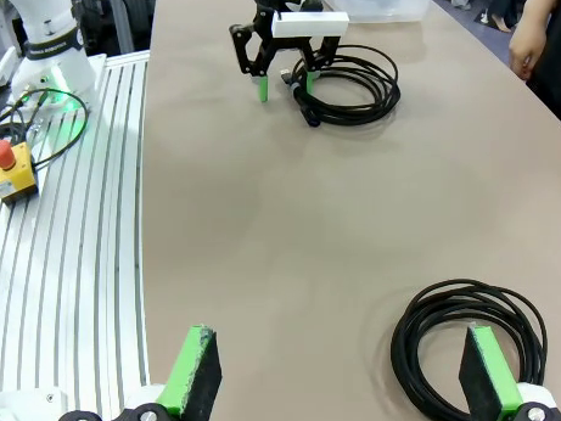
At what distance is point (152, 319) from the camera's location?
375 mm

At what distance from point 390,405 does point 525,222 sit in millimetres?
264

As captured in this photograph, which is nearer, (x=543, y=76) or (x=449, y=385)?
(x=449, y=385)

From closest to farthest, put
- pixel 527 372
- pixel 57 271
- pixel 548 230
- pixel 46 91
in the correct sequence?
pixel 527 372 → pixel 548 230 → pixel 57 271 → pixel 46 91

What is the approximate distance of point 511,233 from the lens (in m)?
0.427

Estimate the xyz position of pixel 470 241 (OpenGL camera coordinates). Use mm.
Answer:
(194, -31, -421)

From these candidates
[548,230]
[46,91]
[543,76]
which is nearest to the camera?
[548,230]

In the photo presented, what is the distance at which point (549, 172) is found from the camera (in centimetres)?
49.1

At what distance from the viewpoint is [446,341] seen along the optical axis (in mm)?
350

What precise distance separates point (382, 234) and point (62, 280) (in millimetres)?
450

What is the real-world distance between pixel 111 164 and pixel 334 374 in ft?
1.859

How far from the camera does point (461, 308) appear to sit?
0.358 metres

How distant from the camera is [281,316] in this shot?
37.5 centimetres

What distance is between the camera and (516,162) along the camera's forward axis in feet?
1.652

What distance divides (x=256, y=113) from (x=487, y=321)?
0.382 m

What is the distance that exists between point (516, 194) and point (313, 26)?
1.002 ft

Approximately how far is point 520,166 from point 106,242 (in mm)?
585

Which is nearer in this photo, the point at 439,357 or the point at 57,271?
the point at 439,357

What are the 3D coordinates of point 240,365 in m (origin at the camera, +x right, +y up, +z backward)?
(-0.035, -0.127, -0.345)

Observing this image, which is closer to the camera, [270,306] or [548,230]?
[270,306]

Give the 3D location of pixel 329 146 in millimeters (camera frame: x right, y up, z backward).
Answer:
(58, 77, -523)

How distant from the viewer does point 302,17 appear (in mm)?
449

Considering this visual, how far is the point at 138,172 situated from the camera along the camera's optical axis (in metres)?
0.717
